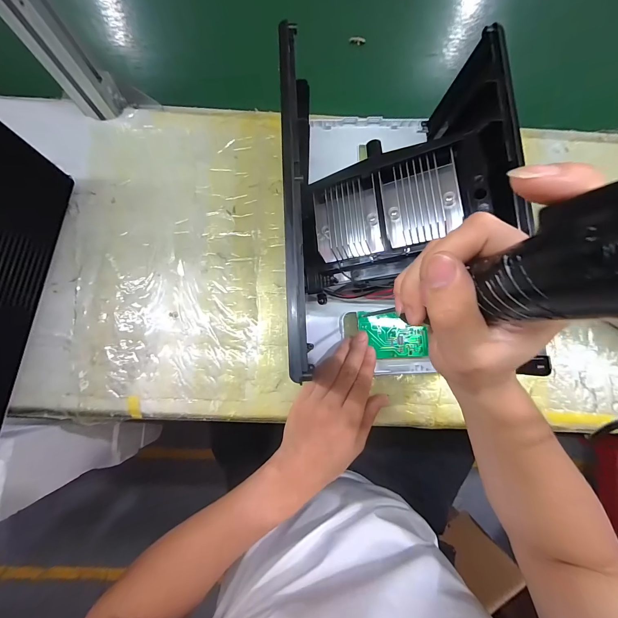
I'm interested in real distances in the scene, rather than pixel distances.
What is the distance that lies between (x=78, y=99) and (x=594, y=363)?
729mm

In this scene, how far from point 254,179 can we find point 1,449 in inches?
17.06

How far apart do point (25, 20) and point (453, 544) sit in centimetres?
89.0

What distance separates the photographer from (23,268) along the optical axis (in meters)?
0.325

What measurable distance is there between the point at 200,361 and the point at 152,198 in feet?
0.743

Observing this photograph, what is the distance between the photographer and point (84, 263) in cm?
36.8

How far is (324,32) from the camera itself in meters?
0.810

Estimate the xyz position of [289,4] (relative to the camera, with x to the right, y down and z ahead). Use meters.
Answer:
(-0.052, -0.799, 0.765)

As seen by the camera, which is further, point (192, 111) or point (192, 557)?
point (192, 111)

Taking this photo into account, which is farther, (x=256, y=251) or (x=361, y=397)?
(x=256, y=251)

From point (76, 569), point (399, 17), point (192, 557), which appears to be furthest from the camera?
point (76, 569)

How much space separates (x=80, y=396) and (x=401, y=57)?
1091 millimetres

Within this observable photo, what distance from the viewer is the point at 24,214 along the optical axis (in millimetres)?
319

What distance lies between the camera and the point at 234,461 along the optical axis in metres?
0.527

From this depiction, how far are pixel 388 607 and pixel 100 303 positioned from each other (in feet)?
1.438

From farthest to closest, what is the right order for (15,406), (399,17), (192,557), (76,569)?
(76,569) → (399,17) → (15,406) → (192,557)

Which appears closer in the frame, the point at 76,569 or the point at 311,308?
the point at 311,308

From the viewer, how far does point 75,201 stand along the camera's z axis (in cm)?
37.4

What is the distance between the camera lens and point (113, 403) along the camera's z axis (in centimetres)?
34.0

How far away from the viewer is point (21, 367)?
334mm

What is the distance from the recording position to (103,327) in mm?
353

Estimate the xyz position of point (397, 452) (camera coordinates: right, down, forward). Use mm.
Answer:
(173, 284, 575)

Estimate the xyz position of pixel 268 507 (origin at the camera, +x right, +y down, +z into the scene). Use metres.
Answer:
(-0.042, 0.205, 0.301)
